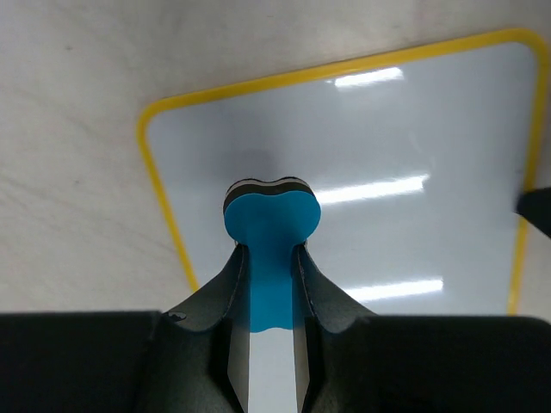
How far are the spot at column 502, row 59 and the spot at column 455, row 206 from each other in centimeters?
7.9 centimeters

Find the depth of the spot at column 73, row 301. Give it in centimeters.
24.3 centimeters

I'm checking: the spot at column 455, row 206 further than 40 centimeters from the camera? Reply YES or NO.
NO

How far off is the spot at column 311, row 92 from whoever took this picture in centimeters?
17.2 centimeters

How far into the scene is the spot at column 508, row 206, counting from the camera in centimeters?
19.5 centimeters

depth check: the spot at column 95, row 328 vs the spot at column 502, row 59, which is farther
The spot at column 502, row 59

